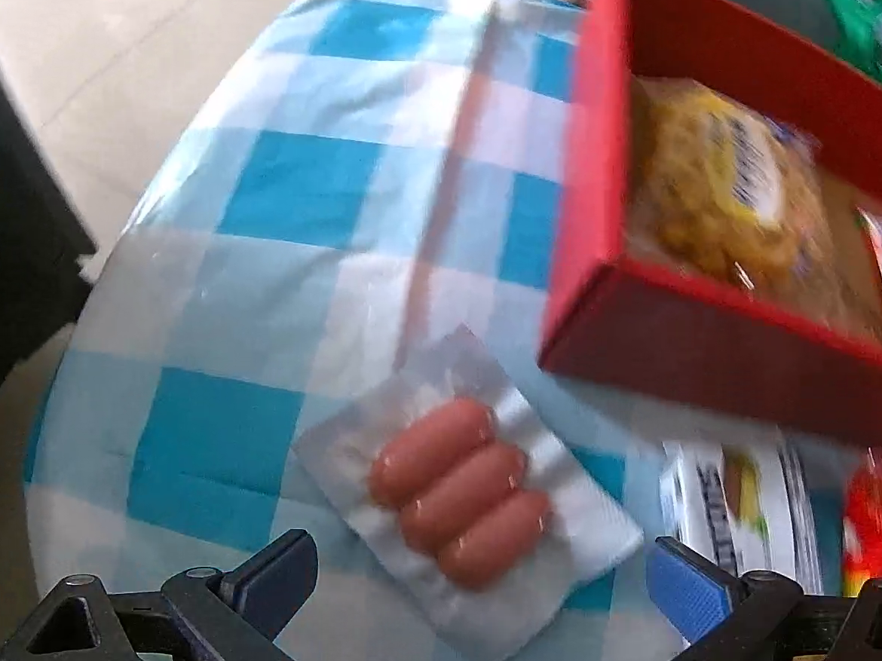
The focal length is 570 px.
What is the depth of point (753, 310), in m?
0.131
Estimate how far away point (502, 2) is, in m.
0.245
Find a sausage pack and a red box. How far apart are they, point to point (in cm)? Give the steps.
Sausage pack: pixel (471, 504), depth ≈ 15.7 cm
Red box: pixel (622, 320), depth ≈ 14.8 cm
Offset in the image plane ≈ 6.5 cm
Depth offset = 15.7 - 14.8 = 0.9 cm
Total distance = √(offset in the image plane² + depth offset²) = √(6.5² + 0.9²) = 6.6 cm
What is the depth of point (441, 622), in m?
0.160
